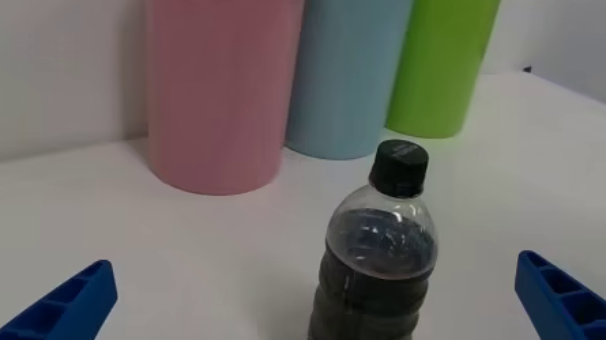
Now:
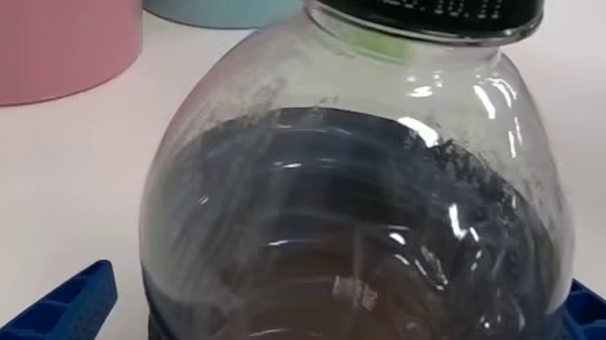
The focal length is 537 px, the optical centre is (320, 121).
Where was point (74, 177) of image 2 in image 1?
[251, 235]
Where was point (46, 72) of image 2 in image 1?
[237, 179]
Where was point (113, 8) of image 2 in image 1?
[273, 147]
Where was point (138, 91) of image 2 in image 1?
[280, 193]
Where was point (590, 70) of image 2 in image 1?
[566, 204]
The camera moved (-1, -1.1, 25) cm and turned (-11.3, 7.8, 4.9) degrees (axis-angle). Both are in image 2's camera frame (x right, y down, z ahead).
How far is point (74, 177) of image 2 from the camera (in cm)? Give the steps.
In image 1: (251, 235)
Lens distortion: small
Corrected for the turn = (251, 235) rotated by (11.3, -7.8, -4.9) degrees = (183, 138)
Disparity in x = 183 - 74 = 109 px
Pixels from centre = 183 - 320 = -137 px
Depth = (focal length · move right - pixels from centre · move ahead) / disparity = (537 · (-1) - (-137) · 25) / 109 = (-537 - (-3425)) / 109 = 2888 / 109 = 26.5 cm
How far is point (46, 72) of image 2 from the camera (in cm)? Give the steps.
In image 1: (237, 179)
Lens distortion: small
Corrected for the turn = (237, 179) rotated by (11.3, -7.8, -4.9) degrees = (161, 83)
Disparity in x = 161 - 46 = 115 px
Pixels from centre = 161 - 320 = -159 px
Depth = (focal length · move right - pixels from centre · move ahead) / disparity = (537 · (-1) - (-159) · 25) / 115 = (-537 - (-3975)) / 115 = 3438 / 115 = 29.9 cm
